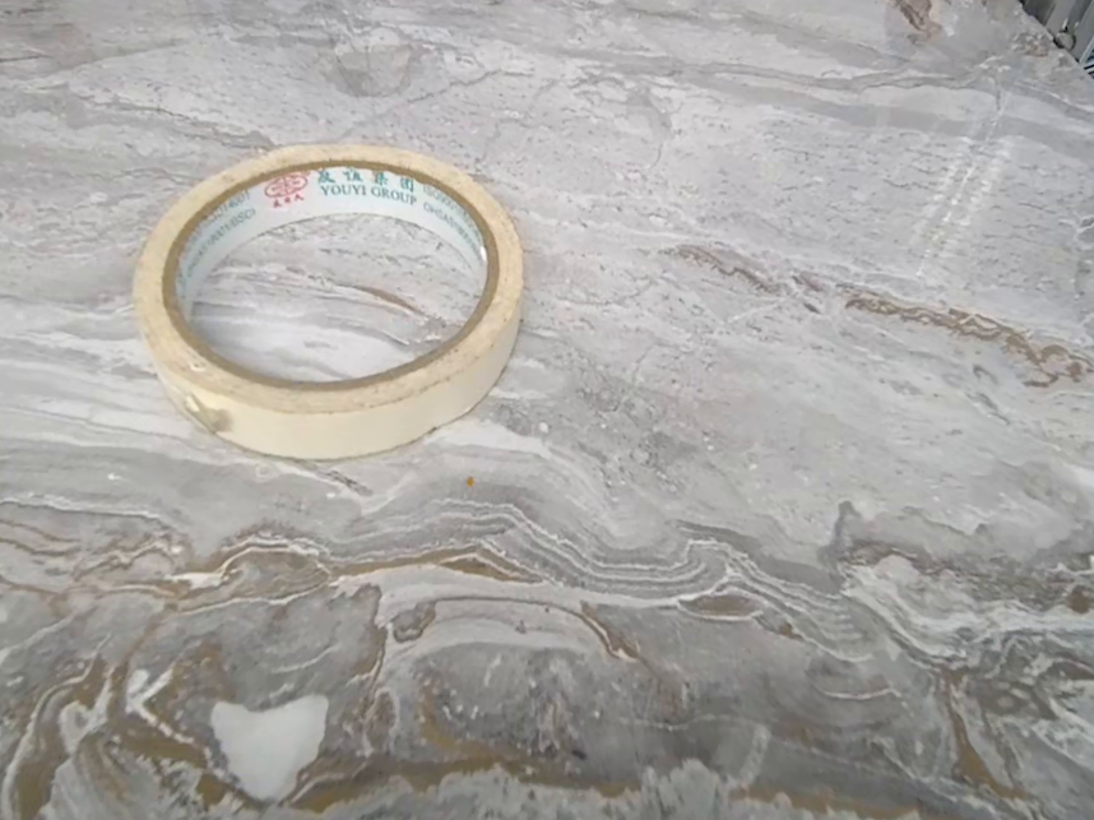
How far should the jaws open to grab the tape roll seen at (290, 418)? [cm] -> ~9.3cm
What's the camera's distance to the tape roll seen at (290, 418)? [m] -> ~0.192m
